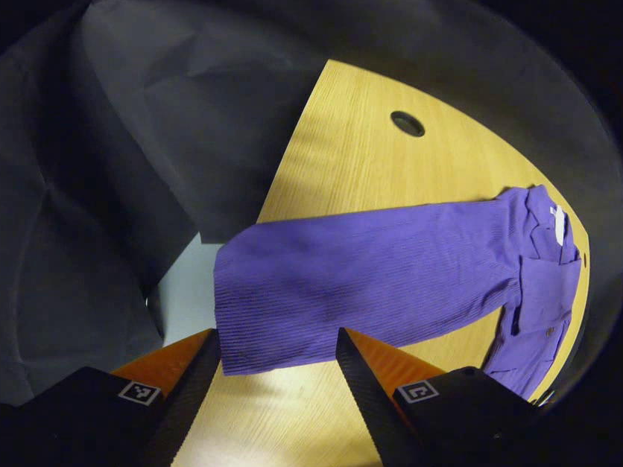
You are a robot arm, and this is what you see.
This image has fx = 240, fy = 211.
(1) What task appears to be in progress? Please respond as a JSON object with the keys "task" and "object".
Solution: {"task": "handling or folding a garment", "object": "purple garment"}
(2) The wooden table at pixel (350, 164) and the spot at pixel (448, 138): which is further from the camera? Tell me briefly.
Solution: The farther one is the spot at pixel (448, 138).
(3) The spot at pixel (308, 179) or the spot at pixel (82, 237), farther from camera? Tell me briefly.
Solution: My answer is the spot at pixel (82, 237).
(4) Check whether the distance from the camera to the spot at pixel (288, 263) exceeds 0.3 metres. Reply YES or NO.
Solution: NO
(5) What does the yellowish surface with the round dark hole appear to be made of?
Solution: It appears to be made of wood or a wood-look laminate.
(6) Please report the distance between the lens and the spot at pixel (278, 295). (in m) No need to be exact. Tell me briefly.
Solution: Around 0.18 metres.
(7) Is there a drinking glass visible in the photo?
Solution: No, there is not.
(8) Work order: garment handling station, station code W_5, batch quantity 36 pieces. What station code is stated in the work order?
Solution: W_5
